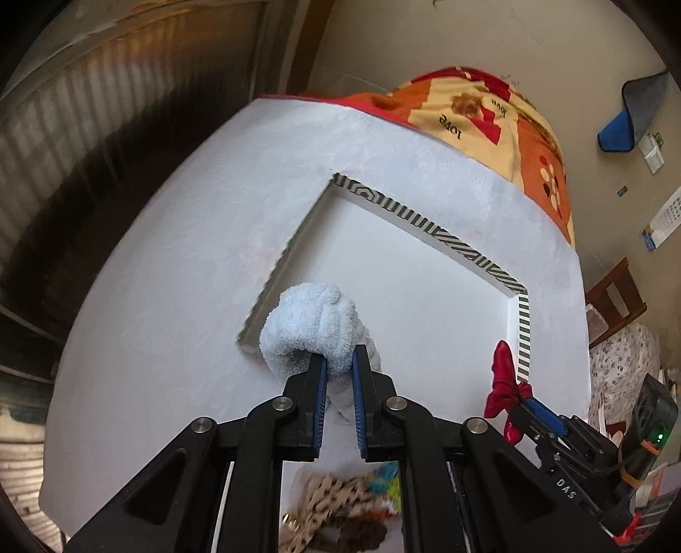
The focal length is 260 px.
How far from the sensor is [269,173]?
304 mm

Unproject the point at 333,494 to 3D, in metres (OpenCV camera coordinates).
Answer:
(-0.006, 0.170, 0.162)

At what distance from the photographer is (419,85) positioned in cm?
42.7

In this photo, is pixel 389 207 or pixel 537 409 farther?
pixel 389 207

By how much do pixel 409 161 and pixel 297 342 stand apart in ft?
1.123

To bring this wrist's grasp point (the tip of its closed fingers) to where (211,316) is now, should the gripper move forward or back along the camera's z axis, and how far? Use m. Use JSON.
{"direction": "forward", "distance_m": 0.087}

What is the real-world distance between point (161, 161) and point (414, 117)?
43.4 centimetres

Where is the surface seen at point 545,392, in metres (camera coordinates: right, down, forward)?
(0.338, 0.178, 0.307)

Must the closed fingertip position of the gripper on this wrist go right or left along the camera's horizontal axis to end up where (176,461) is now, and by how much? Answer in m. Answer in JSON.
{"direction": "left", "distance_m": 0.043}

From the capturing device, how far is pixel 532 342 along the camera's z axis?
337 millimetres

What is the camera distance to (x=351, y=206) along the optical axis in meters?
0.320

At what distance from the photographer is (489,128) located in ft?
1.250

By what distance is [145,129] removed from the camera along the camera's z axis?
9.95 inches

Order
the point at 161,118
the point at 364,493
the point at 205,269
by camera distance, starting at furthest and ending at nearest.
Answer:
1. the point at 161,118
2. the point at 205,269
3. the point at 364,493

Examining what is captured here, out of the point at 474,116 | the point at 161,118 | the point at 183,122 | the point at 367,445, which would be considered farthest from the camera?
the point at 474,116

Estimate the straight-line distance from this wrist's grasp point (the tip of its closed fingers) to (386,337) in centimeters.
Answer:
14.2

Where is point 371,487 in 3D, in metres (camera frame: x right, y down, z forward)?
(0.028, 0.186, 0.187)

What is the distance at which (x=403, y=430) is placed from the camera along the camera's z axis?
66 mm

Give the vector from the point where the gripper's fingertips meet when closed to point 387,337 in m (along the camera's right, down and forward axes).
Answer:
(0.049, 0.019, 0.133)

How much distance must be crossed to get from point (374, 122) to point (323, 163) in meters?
0.113

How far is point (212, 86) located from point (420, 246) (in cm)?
46.4

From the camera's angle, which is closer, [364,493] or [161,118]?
[364,493]

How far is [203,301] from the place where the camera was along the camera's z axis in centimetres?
22.0

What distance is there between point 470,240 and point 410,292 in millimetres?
152

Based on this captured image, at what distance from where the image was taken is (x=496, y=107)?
0.427 metres

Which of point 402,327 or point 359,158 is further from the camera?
point 359,158

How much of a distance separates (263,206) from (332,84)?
1.912 ft
